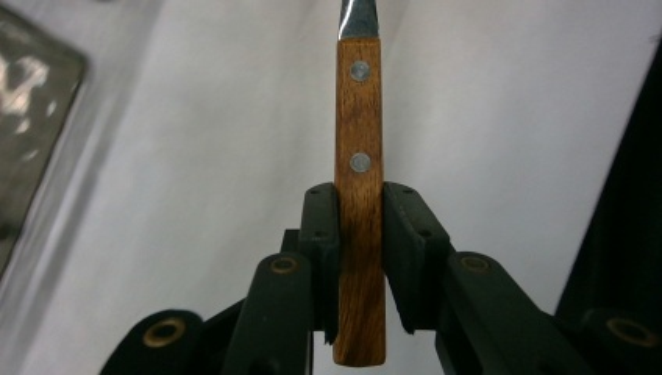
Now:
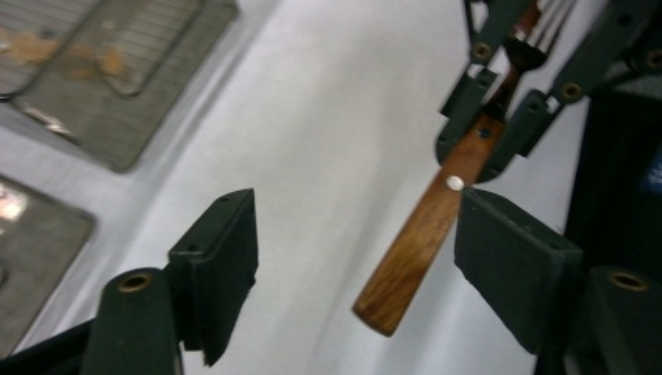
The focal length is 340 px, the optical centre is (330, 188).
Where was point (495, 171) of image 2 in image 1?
moved
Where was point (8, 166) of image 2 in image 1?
out of view
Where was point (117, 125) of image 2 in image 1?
out of view
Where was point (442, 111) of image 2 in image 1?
moved
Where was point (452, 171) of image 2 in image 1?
moved
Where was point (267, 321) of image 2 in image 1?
[300, 157]
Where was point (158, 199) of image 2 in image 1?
[156, 29]
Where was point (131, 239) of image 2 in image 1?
[133, 78]
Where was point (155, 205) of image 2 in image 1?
[153, 37]
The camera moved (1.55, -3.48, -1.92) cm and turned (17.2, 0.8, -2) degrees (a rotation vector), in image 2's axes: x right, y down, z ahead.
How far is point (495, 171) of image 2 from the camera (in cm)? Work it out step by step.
Match in image 1: it moved, so can't triangulate
Estimated depth ~ 12.7 cm
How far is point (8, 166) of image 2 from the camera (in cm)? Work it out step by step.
Match in image 1: out of view, so can't triangulate
Estimated depth ~ 21.3 cm
